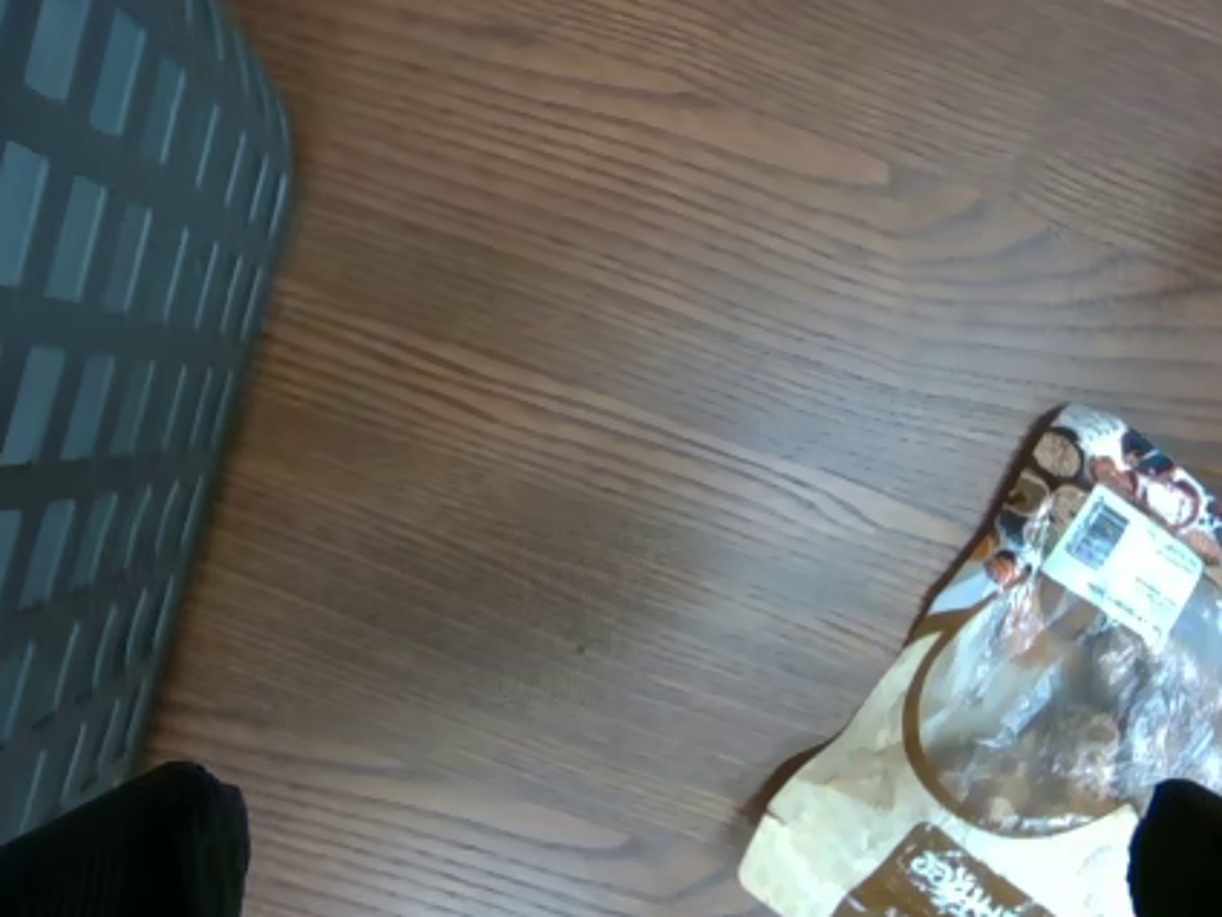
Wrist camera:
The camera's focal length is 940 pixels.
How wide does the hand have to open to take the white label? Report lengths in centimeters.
5 cm.

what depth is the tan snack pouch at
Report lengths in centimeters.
34 cm.

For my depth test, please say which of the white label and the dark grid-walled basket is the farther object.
The white label.

